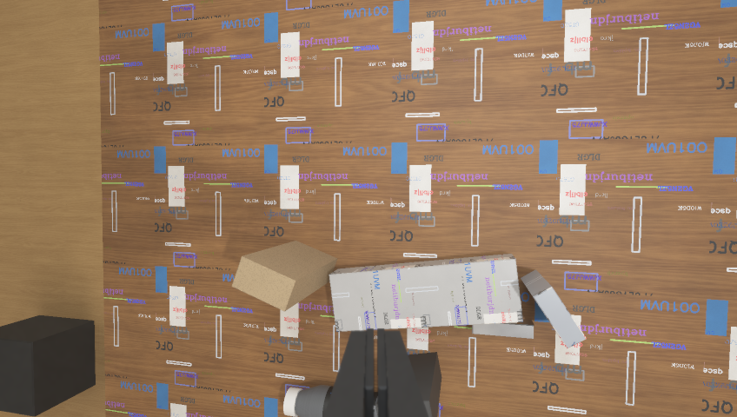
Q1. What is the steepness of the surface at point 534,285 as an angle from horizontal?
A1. approximately 90 deg

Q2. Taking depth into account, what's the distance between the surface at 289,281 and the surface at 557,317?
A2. approximately 23 centimetres

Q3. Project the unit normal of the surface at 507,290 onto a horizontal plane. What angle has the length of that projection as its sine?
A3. approximately 0 deg

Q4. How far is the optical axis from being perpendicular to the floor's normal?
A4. approximately 77 deg

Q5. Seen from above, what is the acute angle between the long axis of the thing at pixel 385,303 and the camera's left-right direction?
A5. approximately 7 deg

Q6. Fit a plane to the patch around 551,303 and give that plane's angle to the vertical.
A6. approximately 90 deg

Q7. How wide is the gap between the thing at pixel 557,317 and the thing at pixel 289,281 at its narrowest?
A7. approximately 20 centimetres

